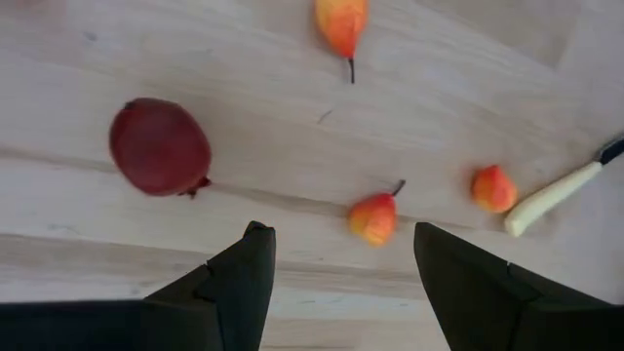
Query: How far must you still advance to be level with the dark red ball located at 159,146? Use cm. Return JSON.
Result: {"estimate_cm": 4.0}
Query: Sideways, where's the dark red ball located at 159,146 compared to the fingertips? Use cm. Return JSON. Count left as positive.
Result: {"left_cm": 7.9}
